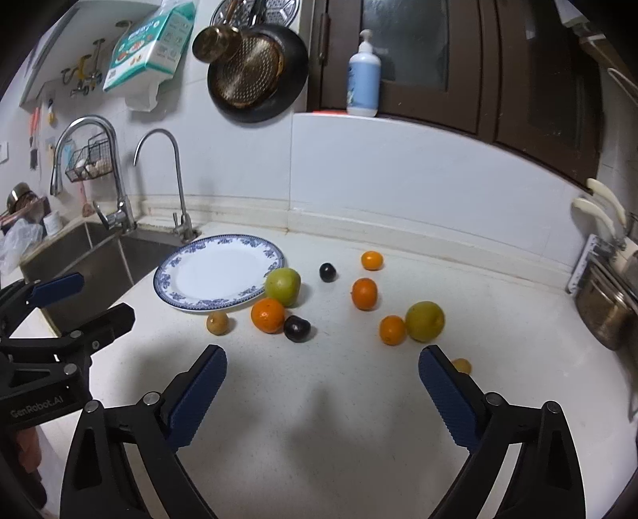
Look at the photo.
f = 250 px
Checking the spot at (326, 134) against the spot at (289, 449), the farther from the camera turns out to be the spot at (326, 134).
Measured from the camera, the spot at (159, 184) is five hundred fifty-five millimetres away.
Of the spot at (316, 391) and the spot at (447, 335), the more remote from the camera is the spot at (447, 335).
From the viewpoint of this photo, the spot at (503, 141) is three hundred fifty-five millimetres away.
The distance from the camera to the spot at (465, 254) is four hundred thirty-seven millimetres.
